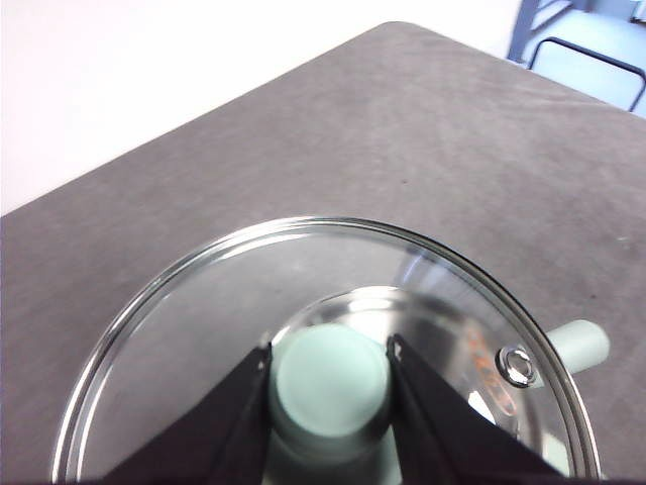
[request] Depth comparison between point <275, 269> and point <321, 191>: which is farther?
[reply] Point <321, 191>, I'd say.
[request] Depth comparison between point <305, 344> and point <575, 171>: which is farther?
[reply] Point <575, 171>, I'd say.
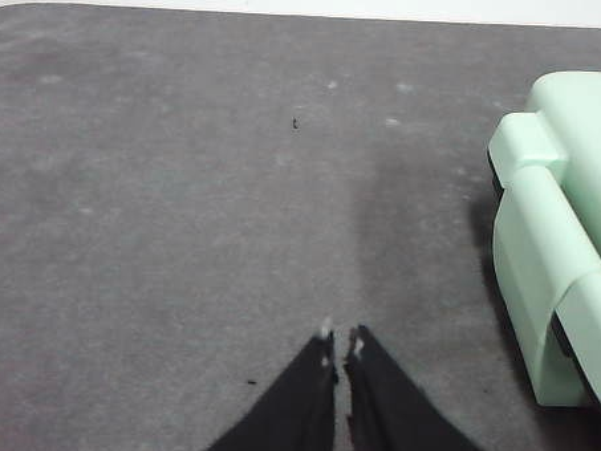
[request] Depth comparison between point <455, 21> and point <413, 108>: which is farther?
[reply] Point <455, 21>, I'd say.
[request] Depth comparison between point <572, 275> and point <386, 312>: which is farther?
[reply] Point <386, 312>, I'd say.
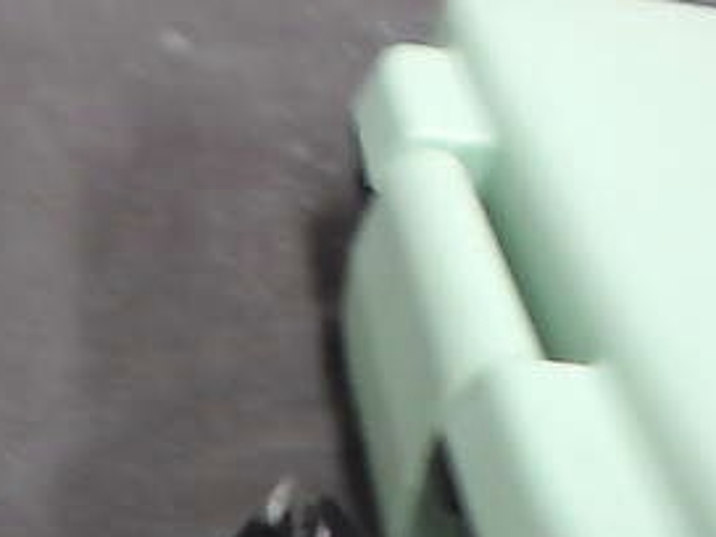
[request] Depth comparison between point <425, 506> and point <209, 48>: which is farther?
[reply] Point <209, 48>, I'd say.
[request] Depth comparison between point <496, 440> and point <543, 40>: which is farther?
[reply] Point <543, 40>, I'd say.
